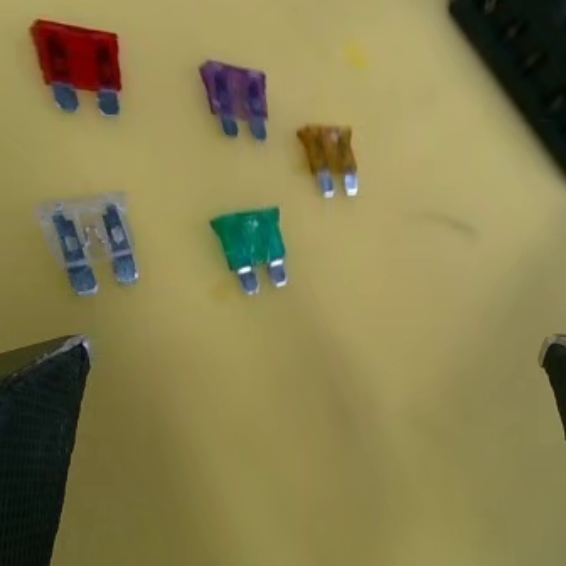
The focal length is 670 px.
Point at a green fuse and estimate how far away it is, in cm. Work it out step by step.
Position in the image: (248, 243)
Edge pixels: (244, 211), (257, 290)
Apparent span = √((257 - 244)² + (290 - 211)²) = 80 px
True span ≈ 1.9 cm
Depth = focal length · true span / apparent span = 670 · 1.9 / 80 = 15.9 cm
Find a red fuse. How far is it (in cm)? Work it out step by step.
Position in the image: (78, 58)
Edge pixels: (41, 64), (120, 72)
Apparent span = √((120 - 41)² + (72 - 64)²) = 79 px
True span ≈ 1.8 cm
Depth = focal length · true span / apparent span = 670 · 1.8 / 79 = 15.3 cm
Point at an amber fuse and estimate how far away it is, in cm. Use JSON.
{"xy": [327, 154], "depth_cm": 18.6}
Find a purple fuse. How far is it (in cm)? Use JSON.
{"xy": [234, 85], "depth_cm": 17.3}
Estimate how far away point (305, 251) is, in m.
0.17
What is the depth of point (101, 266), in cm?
13.5
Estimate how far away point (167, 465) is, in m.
0.13
